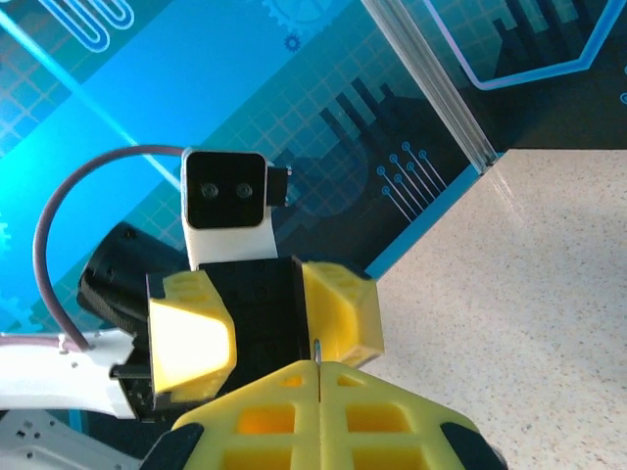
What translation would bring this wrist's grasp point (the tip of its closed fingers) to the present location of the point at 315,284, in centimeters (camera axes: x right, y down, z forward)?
(-0.1, -1.3, 8.8)

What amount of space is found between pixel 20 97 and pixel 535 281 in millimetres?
805

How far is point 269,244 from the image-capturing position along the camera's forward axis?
8.53 inches

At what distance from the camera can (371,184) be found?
2.607ft

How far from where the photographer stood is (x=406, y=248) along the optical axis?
0.779 m

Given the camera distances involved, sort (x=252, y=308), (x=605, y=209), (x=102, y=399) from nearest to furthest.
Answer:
1. (x=252, y=308)
2. (x=102, y=399)
3. (x=605, y=209)

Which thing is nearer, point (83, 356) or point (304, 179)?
point (83, 356)

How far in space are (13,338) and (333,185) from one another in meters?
0.568

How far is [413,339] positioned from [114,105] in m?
0.612

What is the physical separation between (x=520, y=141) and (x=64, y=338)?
0.777m

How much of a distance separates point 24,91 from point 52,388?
51.3cm

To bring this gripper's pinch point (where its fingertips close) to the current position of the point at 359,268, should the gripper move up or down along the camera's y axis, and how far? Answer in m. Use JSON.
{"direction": "up", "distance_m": 0.019}

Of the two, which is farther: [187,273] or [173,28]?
[173,28]

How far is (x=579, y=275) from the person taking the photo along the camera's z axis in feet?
1.512

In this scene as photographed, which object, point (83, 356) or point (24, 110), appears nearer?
point (83, 356)

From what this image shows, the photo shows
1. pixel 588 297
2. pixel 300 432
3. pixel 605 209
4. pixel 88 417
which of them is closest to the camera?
pixel 300 432

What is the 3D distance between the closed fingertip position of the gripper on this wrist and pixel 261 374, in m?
0.117

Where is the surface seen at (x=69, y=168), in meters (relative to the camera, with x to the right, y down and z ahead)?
(-0.410, -0.117, 0.633)

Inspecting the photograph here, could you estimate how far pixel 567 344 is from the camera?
0.412 metres

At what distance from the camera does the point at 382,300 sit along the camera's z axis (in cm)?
69.5

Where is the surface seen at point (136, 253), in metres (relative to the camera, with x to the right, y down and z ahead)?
(-0.121, 0.010, 0.260)

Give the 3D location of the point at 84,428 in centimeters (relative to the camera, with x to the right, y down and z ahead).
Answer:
(-43.1, 35.5, 71.0)

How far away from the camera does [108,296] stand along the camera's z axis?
0.254 metres

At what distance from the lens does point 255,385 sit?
7.7 cm

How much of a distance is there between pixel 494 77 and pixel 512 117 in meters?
0.086

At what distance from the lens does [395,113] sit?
0.775 m

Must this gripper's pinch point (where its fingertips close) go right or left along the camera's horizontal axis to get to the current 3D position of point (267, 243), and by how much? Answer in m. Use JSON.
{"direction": "left", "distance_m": 0.028}
